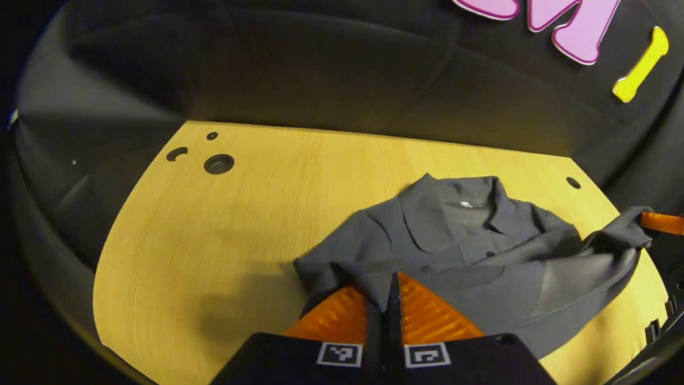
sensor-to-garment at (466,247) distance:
32.9 cm
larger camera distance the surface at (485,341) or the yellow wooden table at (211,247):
the yellow wooden table at (211,247)
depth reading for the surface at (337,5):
23.9 cm
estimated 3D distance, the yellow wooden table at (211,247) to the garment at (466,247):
34.9 cm
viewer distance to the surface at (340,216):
35.7 cm
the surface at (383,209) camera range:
36.4 cm
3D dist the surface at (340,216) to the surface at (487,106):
35.8 cm
